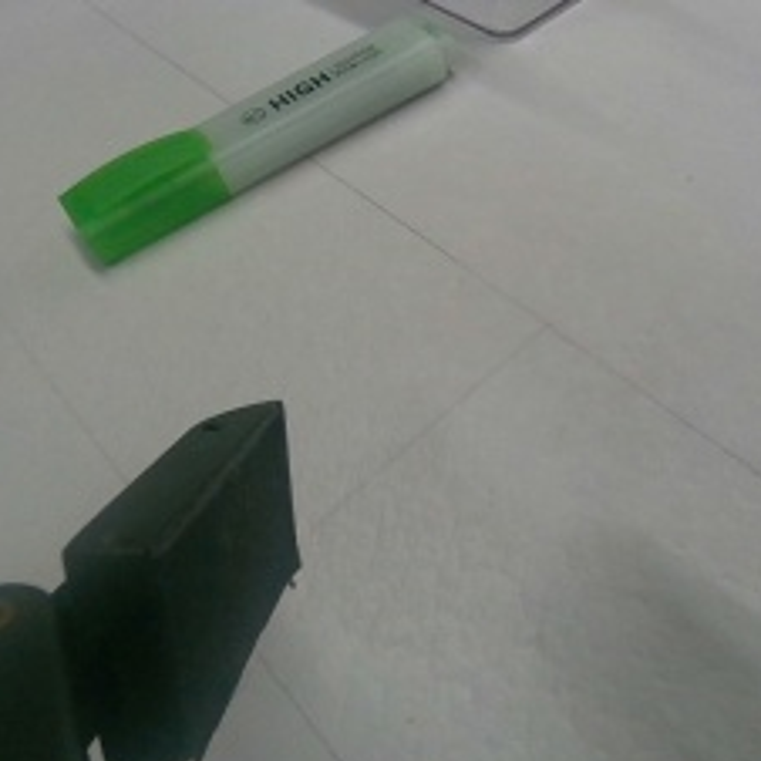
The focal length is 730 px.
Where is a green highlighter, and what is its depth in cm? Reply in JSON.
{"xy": [183, 173], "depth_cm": 19.3}
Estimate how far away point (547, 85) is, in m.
0.220
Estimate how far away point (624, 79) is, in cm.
21.8
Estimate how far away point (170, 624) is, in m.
0.065
